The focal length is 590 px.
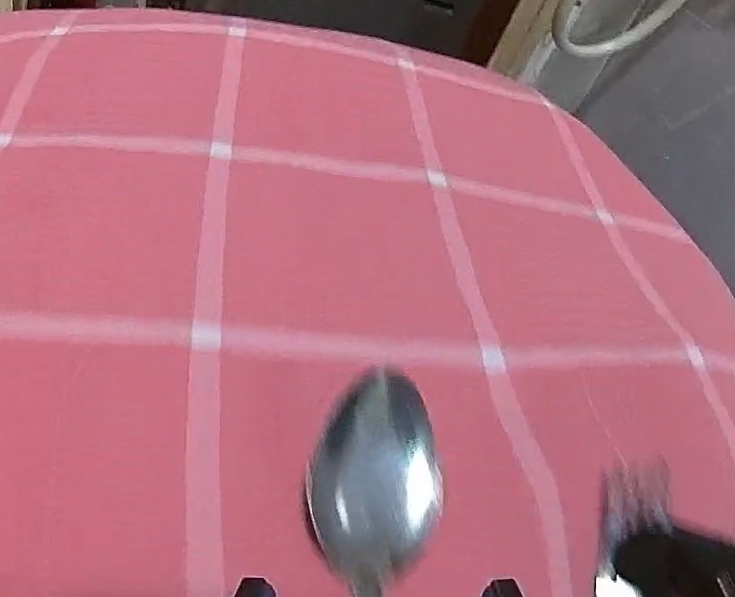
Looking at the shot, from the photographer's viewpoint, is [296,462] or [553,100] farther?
[553,100]

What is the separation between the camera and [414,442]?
15.6 centimetres

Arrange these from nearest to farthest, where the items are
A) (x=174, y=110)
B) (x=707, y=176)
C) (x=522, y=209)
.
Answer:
(x=174, y=110), (x=522, y=209), (x=707, y=176)

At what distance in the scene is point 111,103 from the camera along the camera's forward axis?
25.3 centimetres

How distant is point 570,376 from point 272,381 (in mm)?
115

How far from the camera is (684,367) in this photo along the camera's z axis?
0.779 feet

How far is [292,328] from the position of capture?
0.640 feet

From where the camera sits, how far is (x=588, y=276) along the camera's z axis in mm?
268

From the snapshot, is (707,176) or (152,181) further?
(707,176)

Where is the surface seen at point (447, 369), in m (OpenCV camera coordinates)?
(0.028, 0.025, 0.202)

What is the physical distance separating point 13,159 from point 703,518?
0.312 meters

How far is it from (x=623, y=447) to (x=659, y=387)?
43mm

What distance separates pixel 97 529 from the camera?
127 mm

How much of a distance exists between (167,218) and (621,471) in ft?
0.628

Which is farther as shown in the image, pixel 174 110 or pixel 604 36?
pixel 604 36

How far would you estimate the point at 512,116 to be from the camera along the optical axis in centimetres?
35.2

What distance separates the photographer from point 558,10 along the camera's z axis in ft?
2.436

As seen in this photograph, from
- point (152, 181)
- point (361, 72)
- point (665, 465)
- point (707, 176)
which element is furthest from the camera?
point (707, 176)

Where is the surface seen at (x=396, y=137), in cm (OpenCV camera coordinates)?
(1.4, -8.4, 29.6)

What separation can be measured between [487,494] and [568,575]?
0.036 metres

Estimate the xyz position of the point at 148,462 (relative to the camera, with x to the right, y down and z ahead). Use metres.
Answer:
(-0.059, 0.042, 0.145)

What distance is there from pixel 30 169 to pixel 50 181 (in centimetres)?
1.4

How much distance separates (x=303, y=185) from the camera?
9.86 inches
